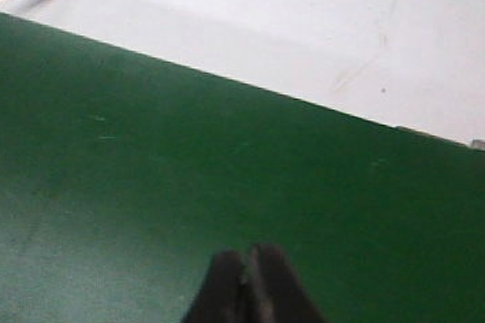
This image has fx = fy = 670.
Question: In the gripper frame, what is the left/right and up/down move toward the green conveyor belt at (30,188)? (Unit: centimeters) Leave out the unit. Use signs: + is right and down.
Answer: -9.0, 5.2

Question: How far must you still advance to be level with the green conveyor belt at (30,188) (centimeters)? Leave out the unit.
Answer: 15.2

